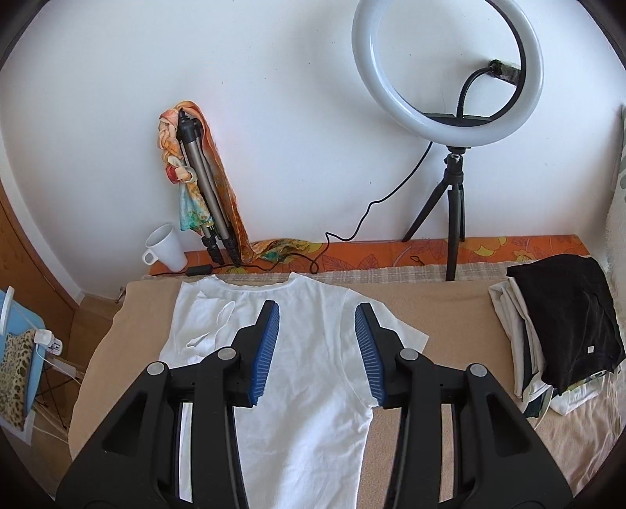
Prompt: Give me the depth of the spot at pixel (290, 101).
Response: 0.31 m

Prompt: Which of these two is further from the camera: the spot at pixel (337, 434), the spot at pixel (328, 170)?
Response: the spot at pixel (328, 170)

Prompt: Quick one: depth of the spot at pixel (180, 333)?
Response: 0.35 m

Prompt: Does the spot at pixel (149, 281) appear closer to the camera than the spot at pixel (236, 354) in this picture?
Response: no

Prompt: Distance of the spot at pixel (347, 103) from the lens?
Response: 0.30 m

